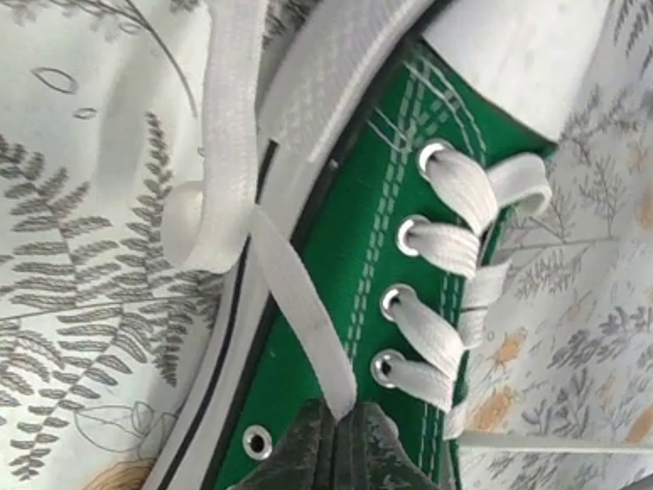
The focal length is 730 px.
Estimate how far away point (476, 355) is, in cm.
31.3
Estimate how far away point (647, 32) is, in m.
0.28
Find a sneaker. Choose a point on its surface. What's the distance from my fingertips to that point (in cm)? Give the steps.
Where the fingertips would meet: pixel (345, 417), depth ≈ 14.9 cm
Sneaker: pixel (424, 88), depth ≈ 16.0 cm
Ahead = object depth - fingertip depth = 16.0 - 14.9 = 1.1 cm
Right of the fingertips ≈ 1.7 cm
Down from the fingertips ≈ -7.1 cm
Straight-line distance = √(ahead² + right² + down²) = √(1.1² + 1.7² + (-7.1)²) = 7.4 cm
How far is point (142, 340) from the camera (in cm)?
19.2
